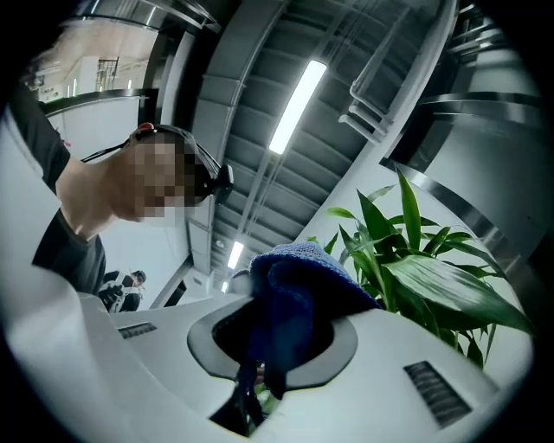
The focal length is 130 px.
### Depth reading at point (323, 208)? Tell me briefly.
Maybe 2.16 m.

### in the picture how much farther away point (228, 217) is than point (376, 245)
Tell me briefly.
By about 2.74 m.

### Checking: how far is point (230, 227) from my camera right now? Tell me briefly.
Close to 3.18 m.

### Looking at this photo, what's the depth of point (198, 131)? Tell me briefly.
1.58 m from the camera.

### I need to know: is point (237, 133) nearer the camera than point (338, 135) is? Reply YES or NO.
NO

